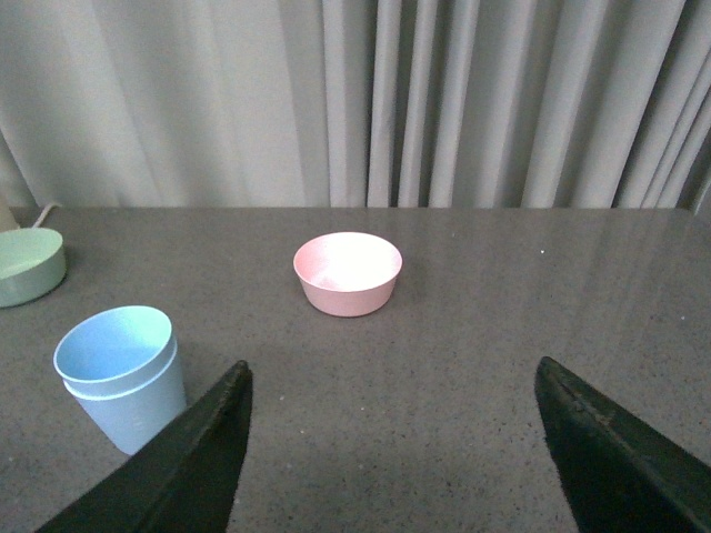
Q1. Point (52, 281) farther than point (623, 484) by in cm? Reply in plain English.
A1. The range offset of point (52, 281) beyond point (623, 484) is 45.4 cm.

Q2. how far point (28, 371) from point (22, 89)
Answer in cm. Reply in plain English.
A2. Measured point to point, point (28, 371) and point (22, 89) are 45.9 cm apart.

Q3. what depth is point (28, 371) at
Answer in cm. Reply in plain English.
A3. The camera sees point (28, 371) at a depth of 41.8 cm.

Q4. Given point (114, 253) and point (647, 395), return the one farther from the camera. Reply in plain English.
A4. Of point (114, 253) and point (647, 395), the one farther from the camera is point (114, 253).

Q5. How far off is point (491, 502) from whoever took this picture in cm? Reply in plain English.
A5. The camera sees point (491, 502) at a depth of 31.2 cm.

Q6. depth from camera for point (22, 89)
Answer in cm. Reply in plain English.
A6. In this image, the depth of point (22, 89) is roughly 64.1 cm.

